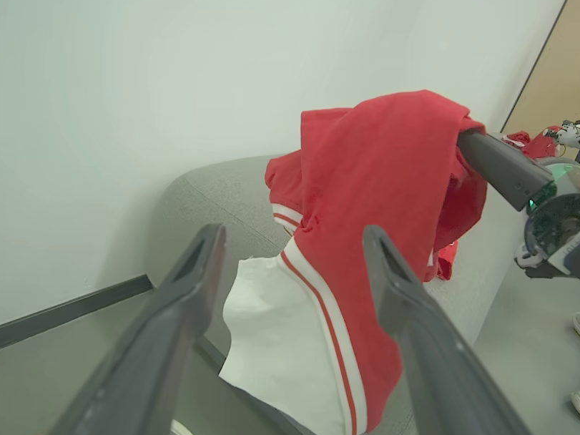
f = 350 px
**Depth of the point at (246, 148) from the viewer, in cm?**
82.7 cm

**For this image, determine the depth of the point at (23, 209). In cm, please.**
52.7 cm

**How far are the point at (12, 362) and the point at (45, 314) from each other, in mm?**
95 mm

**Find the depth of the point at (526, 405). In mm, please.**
781 mm

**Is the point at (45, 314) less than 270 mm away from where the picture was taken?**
No

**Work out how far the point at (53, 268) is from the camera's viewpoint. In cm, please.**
61.3 cm

